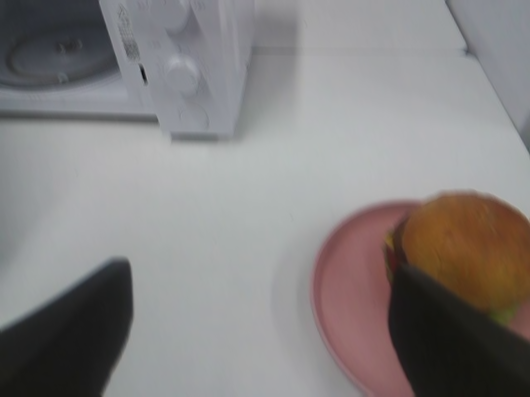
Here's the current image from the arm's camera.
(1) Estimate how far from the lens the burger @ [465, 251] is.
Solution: roughly 0.296 meters
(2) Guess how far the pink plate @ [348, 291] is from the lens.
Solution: roughly 0.371 meters
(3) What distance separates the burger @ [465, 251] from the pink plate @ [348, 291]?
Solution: roughly 0.112 meters
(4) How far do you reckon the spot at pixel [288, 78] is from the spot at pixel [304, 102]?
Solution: roughly 0.067 meters
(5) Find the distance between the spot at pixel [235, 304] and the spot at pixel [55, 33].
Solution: roughly 0.526 meters
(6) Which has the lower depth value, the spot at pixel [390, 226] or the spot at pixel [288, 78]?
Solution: the spot at pixel [390, 226]
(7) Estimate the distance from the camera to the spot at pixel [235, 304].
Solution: roughly 0.374 meters
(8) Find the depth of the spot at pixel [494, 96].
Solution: roughly 0.581 meters
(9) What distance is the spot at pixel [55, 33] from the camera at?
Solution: roughly 0.644 meters
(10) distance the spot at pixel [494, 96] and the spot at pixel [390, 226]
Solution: roughly 0.304 meters
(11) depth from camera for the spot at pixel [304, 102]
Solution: roughly 0.586 meters
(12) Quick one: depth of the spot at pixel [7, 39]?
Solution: roughly 0.638 meters
